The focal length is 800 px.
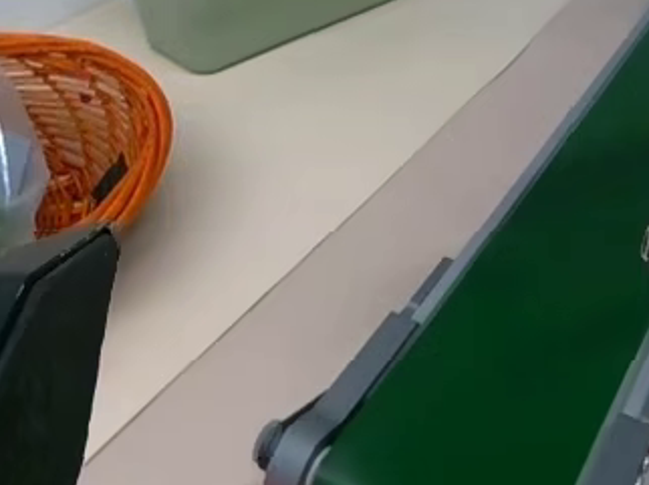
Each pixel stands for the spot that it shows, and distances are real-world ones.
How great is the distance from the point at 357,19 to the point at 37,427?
2.186 ft

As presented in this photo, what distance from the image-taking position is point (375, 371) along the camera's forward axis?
31.1cm

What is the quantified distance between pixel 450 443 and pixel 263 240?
0.211 metres

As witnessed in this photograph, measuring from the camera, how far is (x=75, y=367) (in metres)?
0.086

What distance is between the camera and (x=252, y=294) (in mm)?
435

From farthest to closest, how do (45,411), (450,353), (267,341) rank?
(267,341) → (450,353) → (45,411)

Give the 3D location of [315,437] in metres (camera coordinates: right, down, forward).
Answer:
(-0.003, 0.069, 0.286)

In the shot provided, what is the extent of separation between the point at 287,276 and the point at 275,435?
6.13 inches

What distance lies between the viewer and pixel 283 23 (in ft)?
2.051

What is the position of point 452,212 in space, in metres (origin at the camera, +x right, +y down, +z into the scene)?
(0.077, -0.019, 0.480)

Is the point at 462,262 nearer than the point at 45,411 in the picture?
No

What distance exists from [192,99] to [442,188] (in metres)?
0.216

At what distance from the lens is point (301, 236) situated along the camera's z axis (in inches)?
18.52

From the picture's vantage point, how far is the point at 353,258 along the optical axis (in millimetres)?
453

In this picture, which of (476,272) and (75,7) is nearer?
(476,272)

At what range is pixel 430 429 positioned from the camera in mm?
293

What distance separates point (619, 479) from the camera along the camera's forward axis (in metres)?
0.272

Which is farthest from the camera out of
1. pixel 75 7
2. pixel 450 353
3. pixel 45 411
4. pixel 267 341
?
pixel 75 7

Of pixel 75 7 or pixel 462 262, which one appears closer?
pixel 462 262

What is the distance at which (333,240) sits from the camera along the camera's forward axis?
1.528ft

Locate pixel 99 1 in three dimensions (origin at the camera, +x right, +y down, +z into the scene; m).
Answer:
(-0.196, -0.211, 0.680)

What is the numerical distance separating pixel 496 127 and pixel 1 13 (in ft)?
1.272

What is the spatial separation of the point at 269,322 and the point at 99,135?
16.9 cm
